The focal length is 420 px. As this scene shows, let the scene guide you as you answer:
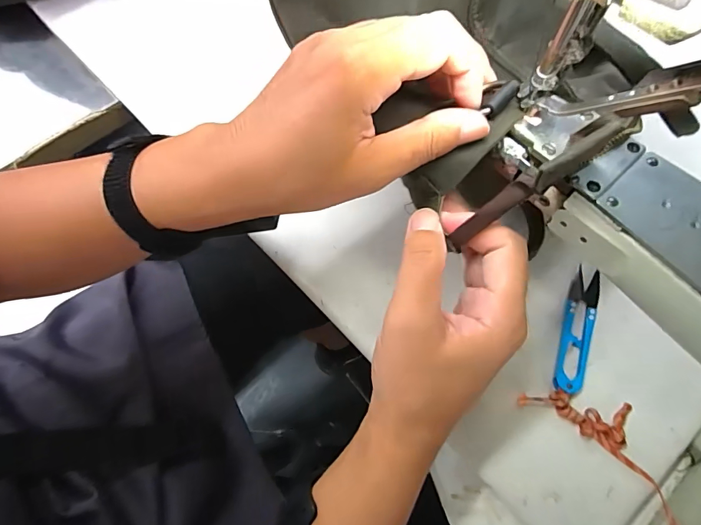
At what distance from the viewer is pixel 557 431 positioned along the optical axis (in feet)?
0.95

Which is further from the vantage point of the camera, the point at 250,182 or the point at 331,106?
the point at 250,182

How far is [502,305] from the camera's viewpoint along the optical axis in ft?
0.70

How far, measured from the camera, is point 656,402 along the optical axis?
289 mm

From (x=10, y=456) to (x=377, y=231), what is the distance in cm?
34.0

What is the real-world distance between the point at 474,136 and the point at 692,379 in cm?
23.6

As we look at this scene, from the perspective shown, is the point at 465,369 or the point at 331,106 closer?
the point at 331,106

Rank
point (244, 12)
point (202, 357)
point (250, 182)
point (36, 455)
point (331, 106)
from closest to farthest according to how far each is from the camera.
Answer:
1. point (331, 106)
2. point (250, 182)
3. point (36, 455)
4. point (202, 357)
5. point (244, 12)

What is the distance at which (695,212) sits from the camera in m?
0.20

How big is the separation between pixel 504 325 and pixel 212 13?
0.49m

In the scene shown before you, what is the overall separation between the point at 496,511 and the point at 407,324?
18.3 cm

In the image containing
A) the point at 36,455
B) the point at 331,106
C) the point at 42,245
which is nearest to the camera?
the point at 331,106

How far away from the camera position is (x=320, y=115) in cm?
18.7

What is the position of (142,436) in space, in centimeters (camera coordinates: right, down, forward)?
(-19.6, 16.4, 39.9)

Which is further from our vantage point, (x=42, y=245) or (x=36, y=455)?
(x=36, y=455)

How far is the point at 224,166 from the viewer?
0.21 m

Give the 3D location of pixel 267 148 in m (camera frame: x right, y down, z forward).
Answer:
(-0.039, -0.054, 0.200)

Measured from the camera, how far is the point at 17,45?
471mm

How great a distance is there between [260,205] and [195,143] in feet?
0.16

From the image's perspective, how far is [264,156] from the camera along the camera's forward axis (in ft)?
0.66

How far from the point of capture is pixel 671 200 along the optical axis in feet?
0.66

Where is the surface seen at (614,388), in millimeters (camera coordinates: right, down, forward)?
(185, 88, 296)

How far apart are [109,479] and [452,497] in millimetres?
300
